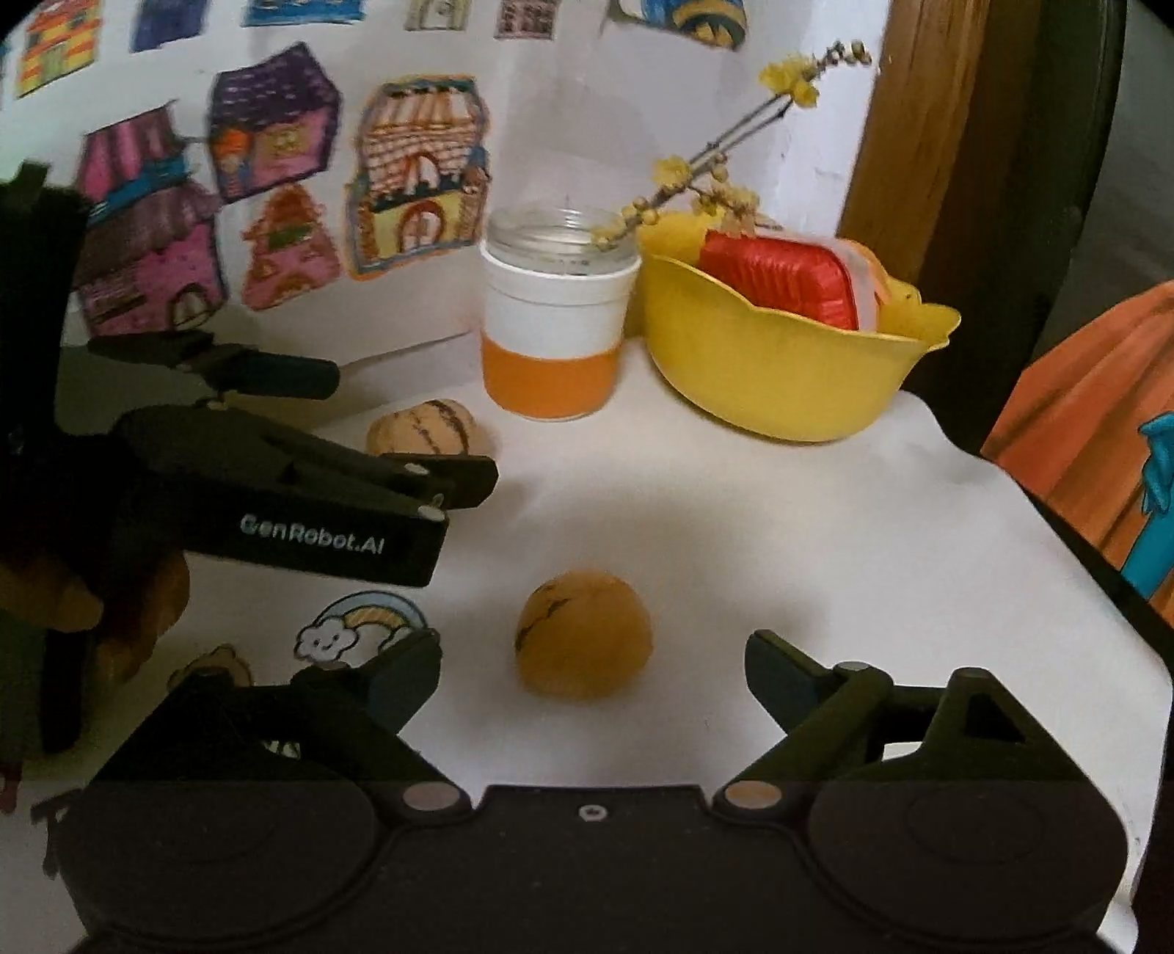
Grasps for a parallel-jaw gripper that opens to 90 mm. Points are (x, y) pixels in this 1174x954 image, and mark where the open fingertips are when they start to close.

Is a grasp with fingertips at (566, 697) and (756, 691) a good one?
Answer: No

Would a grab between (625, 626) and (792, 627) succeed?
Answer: No

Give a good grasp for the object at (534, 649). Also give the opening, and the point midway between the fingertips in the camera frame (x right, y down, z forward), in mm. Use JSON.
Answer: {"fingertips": [[498, 651], [662, 657]], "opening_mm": 60, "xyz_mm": [-4, 53, 193]}

